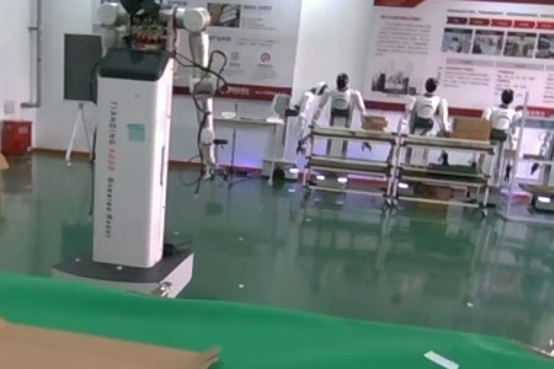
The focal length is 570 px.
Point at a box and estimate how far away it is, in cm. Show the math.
Location: (467, 130)
Edge pixels: (455, 127), (491, 130)
Span in the image = sqrt((491 - 455)**2 + (130 - 127)**2) = 36 px
Actual span ~ 34.7 cm
Depth = focal length * actual span / span in the image = 570 * 34.7 / 36 = 549.4 cm
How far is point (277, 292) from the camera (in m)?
3.281
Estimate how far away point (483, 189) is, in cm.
580.1
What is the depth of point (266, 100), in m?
6.415
